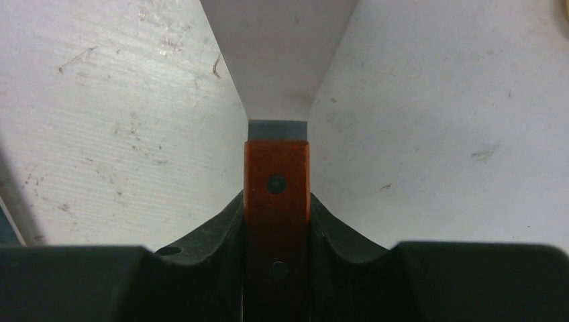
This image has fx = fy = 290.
Between the point at <109, 80> and the point at <421, 166>, the one more in the foreground is the point at <109, 80>.
The camera sees the point at <87, 114> at a depth of 133 mm.
The point at <87, 114> and the point at <96, 23> sit about 42 mm from each other.
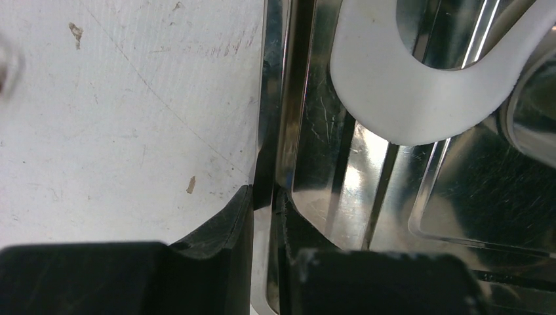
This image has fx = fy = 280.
Between the point at <98, 144> and the point at <309, 56>, the one more in the foreground is the point at <309, 56>.
The camera sees the point at <368, 167> at a depth of 142 mm.
The point at <521, 104> and the point at <98, 144> sit about 208 mm from each other.
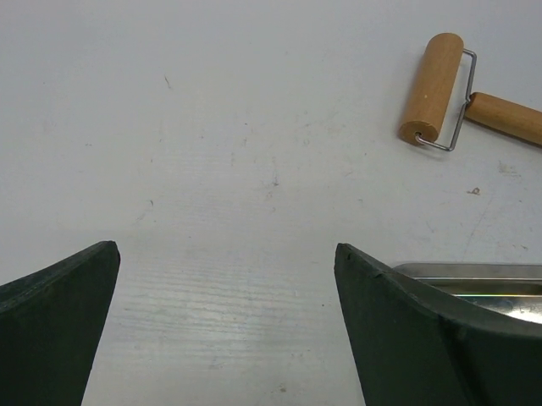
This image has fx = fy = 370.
Between the point at <275, 233> and the point at <104, 27>, the one more in the foreground is the point at <275, 233>.
The camera sees the point at <329, 95> at a depth of 333 mm.
The point at <129, 350> and the point at <114, 328> sit about 18 mm from each other.
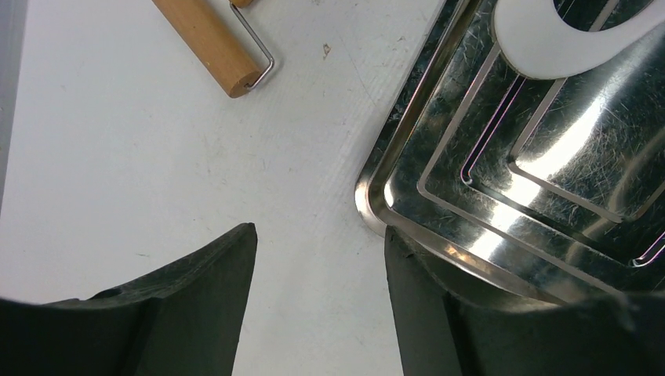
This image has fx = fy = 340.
Between the point at <123, 293> and the point at <265, 308>, the one more in the foreground is the point at <123, 293>.
The camera sees the point at <554, 210> at a depth of 230 mm.
The point at <281, 215> and the point at <265, 308> sit about 96 mm from each other.
